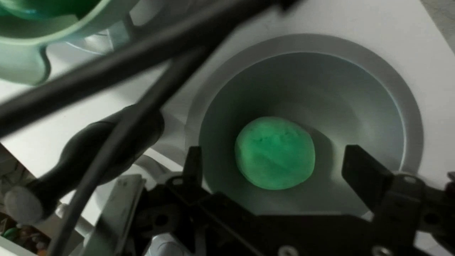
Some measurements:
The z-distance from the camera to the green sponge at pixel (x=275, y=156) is 19.4cm.
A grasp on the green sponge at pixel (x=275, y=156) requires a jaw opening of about 6.1cm.
